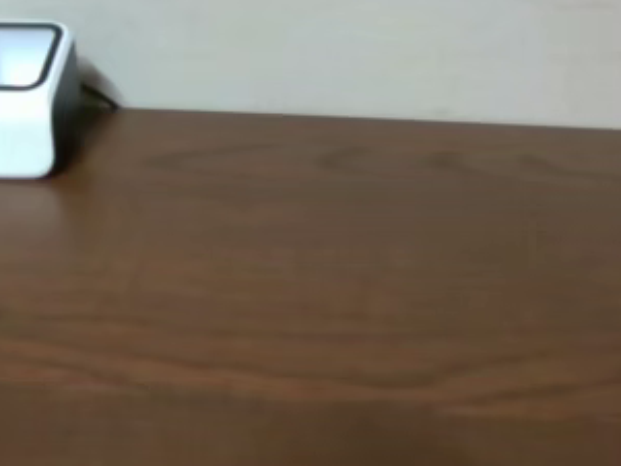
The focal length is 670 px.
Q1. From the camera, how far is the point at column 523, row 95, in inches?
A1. 22.7 inches.

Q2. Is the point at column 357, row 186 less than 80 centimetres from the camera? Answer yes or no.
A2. Yes.

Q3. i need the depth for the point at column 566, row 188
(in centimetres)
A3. 50.1 centimetres.

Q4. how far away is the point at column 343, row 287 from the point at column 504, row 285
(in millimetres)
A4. 94 millimetres.

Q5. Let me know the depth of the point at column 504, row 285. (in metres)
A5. 0.397 metres.

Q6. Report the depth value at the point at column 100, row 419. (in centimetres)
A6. 30.0 centimetres.

